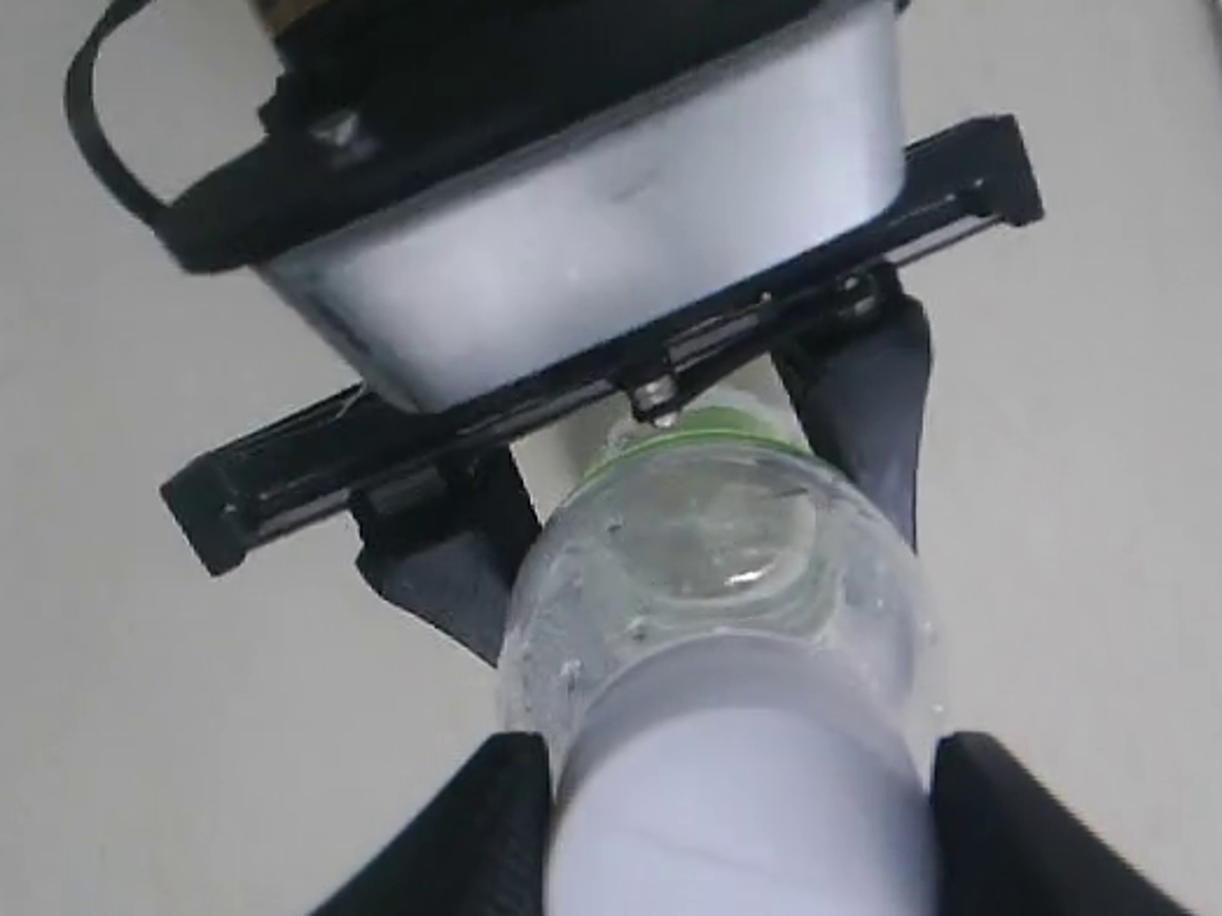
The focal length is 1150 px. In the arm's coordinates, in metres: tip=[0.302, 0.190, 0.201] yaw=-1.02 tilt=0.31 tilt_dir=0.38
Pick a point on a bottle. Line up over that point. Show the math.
Bottle: pixel (720, 660)
Spot straight below the gripper: (679, 575)
Gap right in the image ≈ -0.003 m
Gap up in the image ≈ 0.018 m (measured in the arm's xy plane; from this camera angle, the point appears below the landing spot)
Image right, in the arm's axes = (cos(yaw), sin(yaw)) = (cos(-1.02), sin(-1.02)) = (0.523, -0.852)
Image up, in the arm's axes = (-sin(yaw), cos(yaw)) = (0.852, 0.523)
Move = gap right · image right + gap up · image up = -0.003 · (0.523, -0.852) + 0.018 · (0.852, 0.523) = (0.014, 0.012) m
Target = tip + move = (0.302, 0.190) + (0.014, 0.012) = (0.316, 0.202) m
Distance to move = √(0.014² + 0.012²) = 0.018 m
Already lined up (within 0.02 m)? 0.018 < 0.02, so yes
